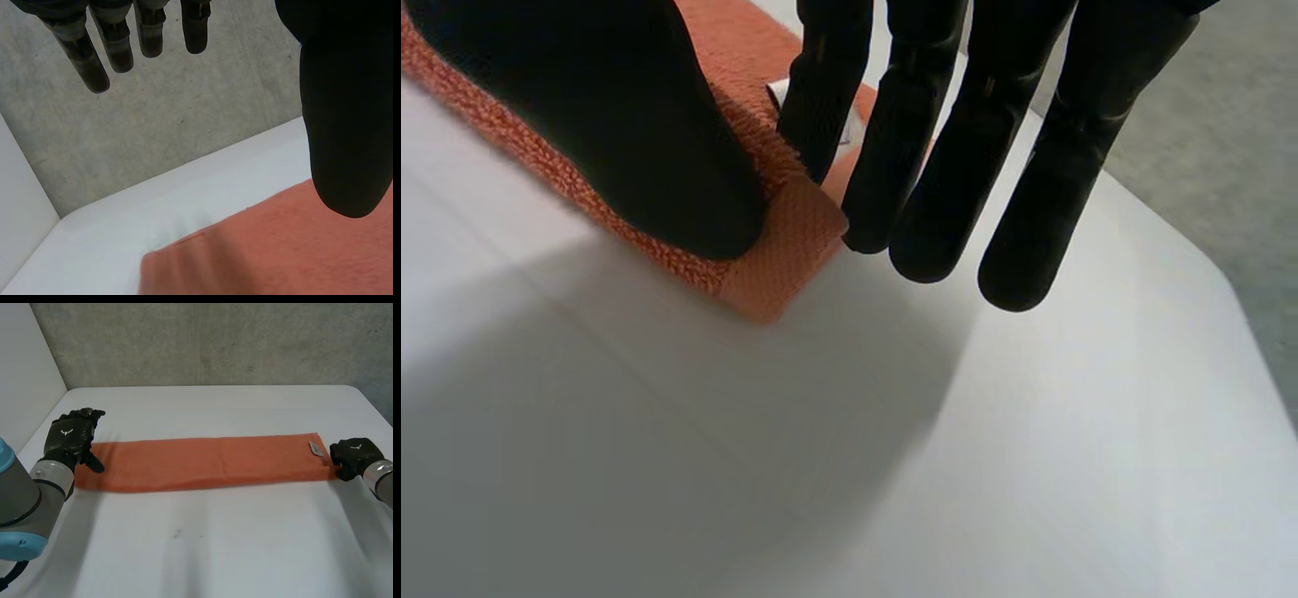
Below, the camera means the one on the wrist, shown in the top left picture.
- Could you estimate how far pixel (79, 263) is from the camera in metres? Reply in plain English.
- Approximately 0.380 m.
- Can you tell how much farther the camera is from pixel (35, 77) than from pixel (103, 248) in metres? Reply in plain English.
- Looks like 0.197 m.
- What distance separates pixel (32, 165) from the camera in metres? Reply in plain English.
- Approximately 0.624 m.
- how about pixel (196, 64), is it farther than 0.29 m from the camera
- Yes
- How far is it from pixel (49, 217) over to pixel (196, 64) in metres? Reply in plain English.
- Around 0.478 m, point to point.
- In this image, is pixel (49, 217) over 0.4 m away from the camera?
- Yes
